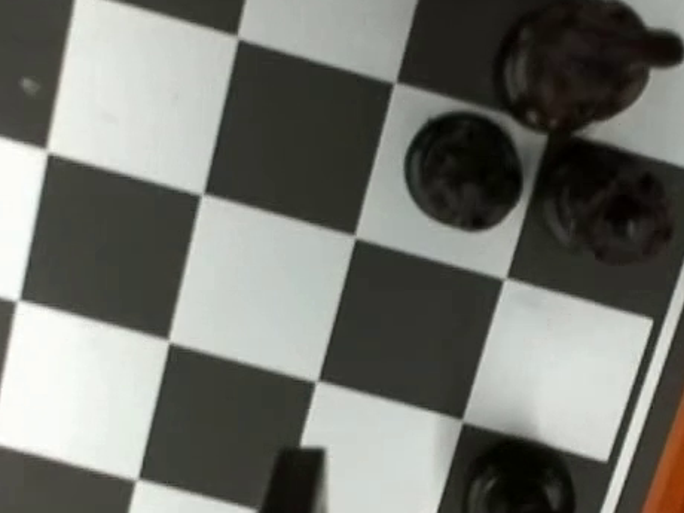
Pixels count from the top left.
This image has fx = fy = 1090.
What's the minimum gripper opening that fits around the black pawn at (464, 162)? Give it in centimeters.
2.8

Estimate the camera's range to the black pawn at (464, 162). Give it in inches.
9.9

